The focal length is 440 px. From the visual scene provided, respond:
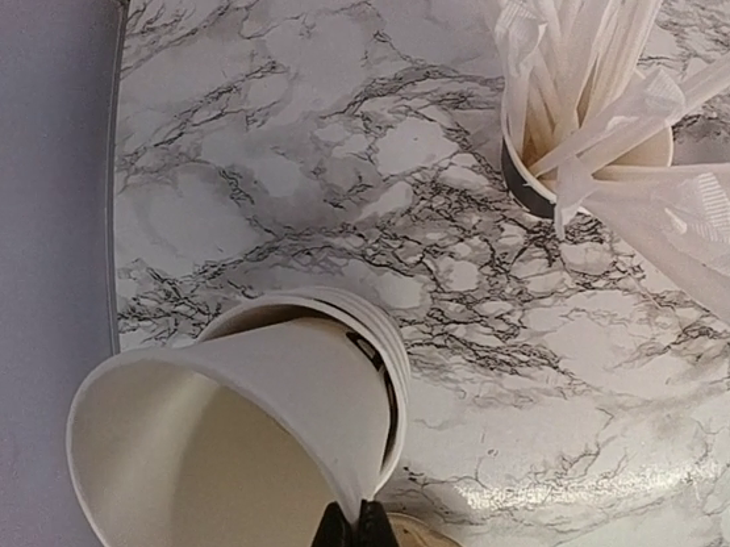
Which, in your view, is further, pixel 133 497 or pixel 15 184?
pixel 15 184

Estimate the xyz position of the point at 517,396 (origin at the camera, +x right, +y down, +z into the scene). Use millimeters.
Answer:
(108, 86, 293)

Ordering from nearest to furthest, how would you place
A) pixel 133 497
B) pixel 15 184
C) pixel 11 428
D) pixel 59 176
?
1. pixel 133 497
2. pixel 11 428
3. pixel 15 184
4. pixel 59 176

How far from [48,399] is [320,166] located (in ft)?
1.004

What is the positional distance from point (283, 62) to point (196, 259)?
0.571 feet

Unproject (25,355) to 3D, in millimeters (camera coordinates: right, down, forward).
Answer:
(-282, 66, 290)

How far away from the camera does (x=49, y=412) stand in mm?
306

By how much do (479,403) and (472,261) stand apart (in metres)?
0.100

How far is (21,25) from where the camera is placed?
0.278 m

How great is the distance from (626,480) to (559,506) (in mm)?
57

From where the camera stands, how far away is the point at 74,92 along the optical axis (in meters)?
0.354

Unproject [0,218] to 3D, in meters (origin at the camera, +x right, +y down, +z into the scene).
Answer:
(-0.295, -0.048, 0.275)

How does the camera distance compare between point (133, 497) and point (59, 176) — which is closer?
point (133, 497)

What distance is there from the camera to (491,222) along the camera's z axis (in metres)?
0.299

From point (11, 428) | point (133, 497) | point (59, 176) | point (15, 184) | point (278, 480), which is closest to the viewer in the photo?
point (133, 497)

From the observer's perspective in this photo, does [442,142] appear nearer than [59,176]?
Yes

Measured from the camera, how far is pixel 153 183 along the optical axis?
34.7 cm

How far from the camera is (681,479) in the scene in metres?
0.266

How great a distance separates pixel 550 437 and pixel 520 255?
13.3 cm

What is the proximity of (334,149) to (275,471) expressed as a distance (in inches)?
9.28

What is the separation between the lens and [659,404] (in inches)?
10.75

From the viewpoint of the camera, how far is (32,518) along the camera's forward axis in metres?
0.260

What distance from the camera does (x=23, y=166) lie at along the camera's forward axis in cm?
29.7
